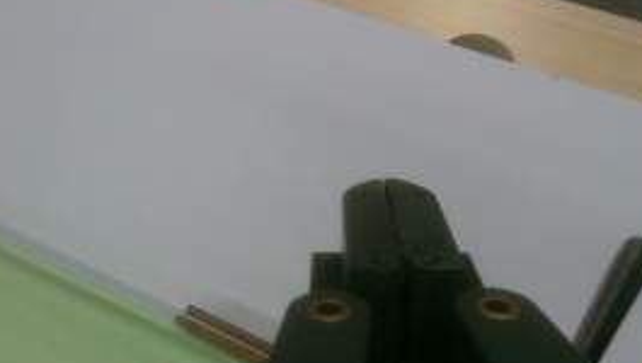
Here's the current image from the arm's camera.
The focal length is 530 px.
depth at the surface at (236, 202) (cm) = 28
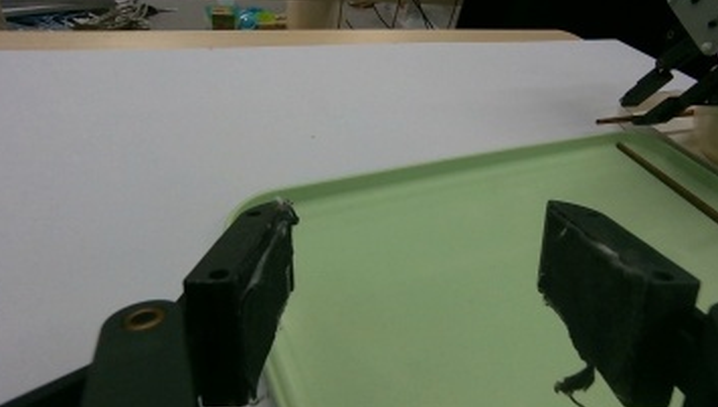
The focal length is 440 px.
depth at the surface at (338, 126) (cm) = 34
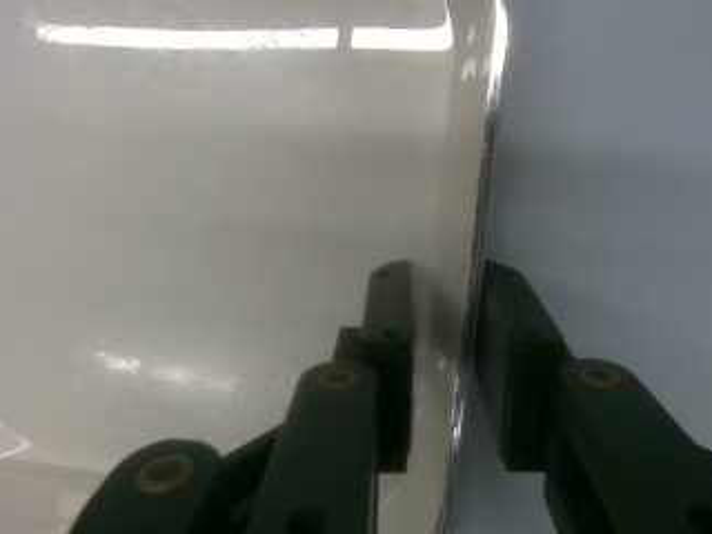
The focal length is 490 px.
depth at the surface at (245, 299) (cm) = 13
